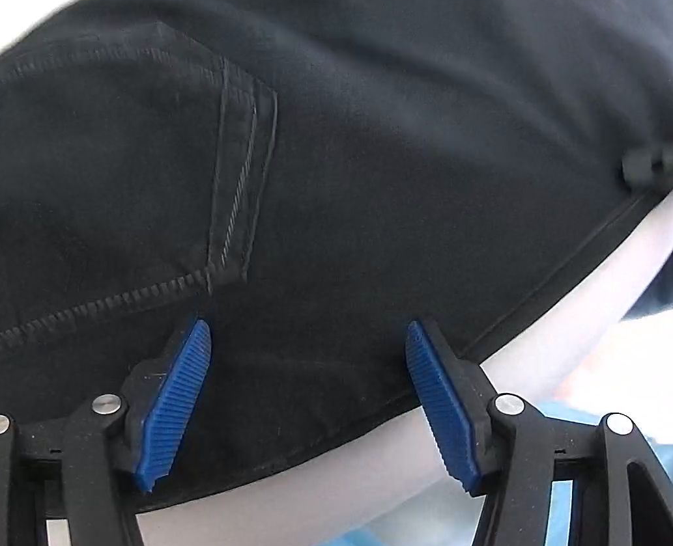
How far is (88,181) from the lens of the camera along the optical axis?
13.0 centimetres

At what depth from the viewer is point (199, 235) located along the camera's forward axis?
0.14m

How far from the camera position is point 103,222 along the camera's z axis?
0.13 m

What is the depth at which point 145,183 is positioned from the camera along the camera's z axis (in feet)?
0.45

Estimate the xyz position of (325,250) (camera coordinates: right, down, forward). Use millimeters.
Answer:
(-4, -8, 149)

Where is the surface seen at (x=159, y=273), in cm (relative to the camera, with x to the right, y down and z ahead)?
(-6.5, 0.1, 13.8)

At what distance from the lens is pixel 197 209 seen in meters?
0.14

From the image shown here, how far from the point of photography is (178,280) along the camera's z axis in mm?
139

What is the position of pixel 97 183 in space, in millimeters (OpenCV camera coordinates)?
(-91, -32, 131)

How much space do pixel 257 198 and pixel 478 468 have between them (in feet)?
0.38

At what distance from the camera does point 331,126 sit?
148mm

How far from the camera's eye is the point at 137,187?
5.32 inches

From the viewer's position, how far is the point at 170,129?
0.14 meters
